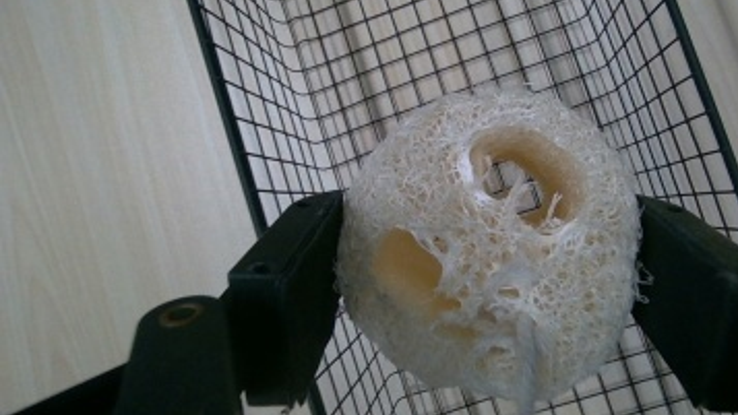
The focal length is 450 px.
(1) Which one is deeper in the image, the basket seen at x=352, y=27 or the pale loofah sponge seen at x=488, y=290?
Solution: the basket
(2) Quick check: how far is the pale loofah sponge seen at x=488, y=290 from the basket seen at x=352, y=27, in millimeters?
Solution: 187 millimeters
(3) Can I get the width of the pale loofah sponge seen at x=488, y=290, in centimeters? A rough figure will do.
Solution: 6 centimeters
